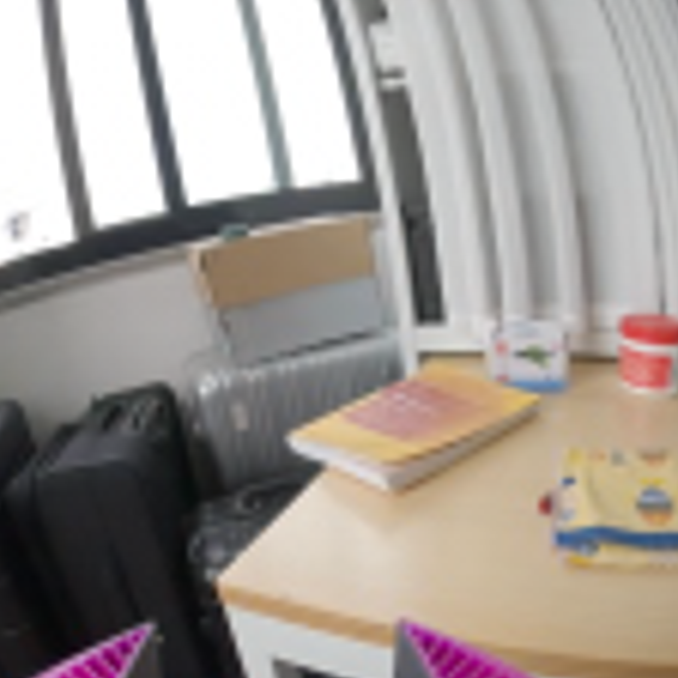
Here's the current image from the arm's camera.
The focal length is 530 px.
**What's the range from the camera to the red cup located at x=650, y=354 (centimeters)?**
57.7 centimeters

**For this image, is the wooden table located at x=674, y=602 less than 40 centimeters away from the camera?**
yes

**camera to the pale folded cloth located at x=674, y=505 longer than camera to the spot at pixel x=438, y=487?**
no

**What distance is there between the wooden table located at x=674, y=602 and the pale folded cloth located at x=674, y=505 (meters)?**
0.119 meters

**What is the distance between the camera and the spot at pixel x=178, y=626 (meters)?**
0.778 meters

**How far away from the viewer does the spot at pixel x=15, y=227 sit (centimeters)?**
112.4 centimeters

